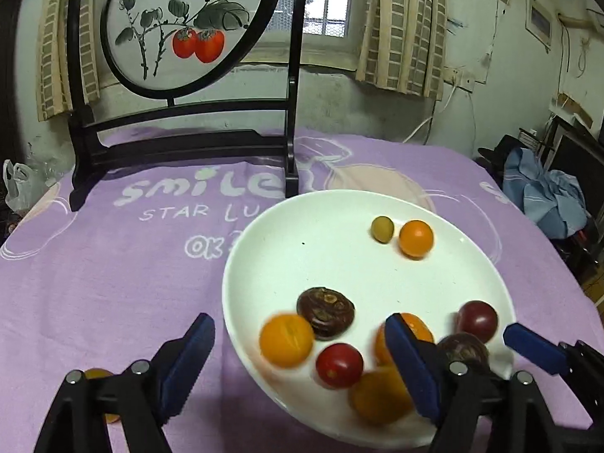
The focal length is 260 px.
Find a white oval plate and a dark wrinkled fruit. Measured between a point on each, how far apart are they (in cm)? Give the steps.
White oval plate: pixel (313, 239), depth ≈ 25.5 cm
Dark wrinkled fruit: pixel (327, 310), depth ≈ 16.8 cm
Offset in the image plane ≈ 5.1 cm
Depth offset = 25.5 − 16.8 = 8.7 cm
Total distance = √(offset in the image plane² + depth offset²) = √(5.1² + 8.7²) = 10.1 cm
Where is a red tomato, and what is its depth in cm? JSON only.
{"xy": [339, 361], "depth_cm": 13.7}
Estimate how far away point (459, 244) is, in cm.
24.2
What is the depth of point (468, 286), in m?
0.22
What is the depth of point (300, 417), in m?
0.11
